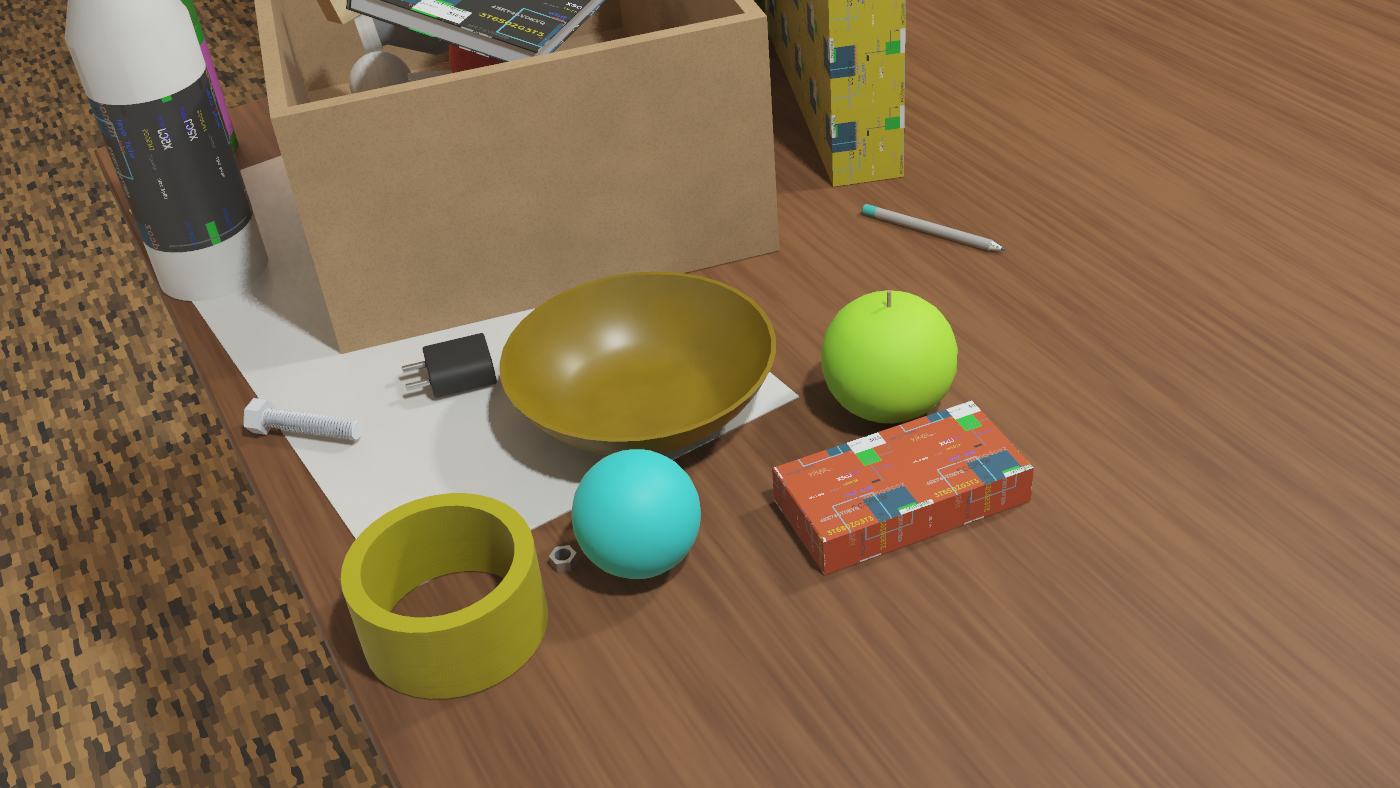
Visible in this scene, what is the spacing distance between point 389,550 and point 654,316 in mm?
244

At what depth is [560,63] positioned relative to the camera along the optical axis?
846mm

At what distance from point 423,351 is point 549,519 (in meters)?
0.163

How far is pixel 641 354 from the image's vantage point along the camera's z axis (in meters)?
0.885

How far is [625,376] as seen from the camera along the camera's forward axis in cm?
87.2

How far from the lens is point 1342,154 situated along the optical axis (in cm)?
101.3

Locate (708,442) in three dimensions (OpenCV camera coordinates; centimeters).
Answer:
(0.5, 2.8, 82.6)

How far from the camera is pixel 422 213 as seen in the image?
878 mm

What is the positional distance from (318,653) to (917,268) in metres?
1.045

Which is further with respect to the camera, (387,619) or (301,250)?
(301,250)

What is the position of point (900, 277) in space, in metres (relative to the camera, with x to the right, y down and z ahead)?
(0.132, -0.077, 0.939)

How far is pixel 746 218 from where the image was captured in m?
0.951

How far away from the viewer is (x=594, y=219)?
3.007ft

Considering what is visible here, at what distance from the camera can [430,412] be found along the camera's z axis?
0.867 m

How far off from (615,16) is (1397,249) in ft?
2.194

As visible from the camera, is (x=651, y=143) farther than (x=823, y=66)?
No

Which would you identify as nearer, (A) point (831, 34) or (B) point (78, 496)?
(A) point (831, 34)
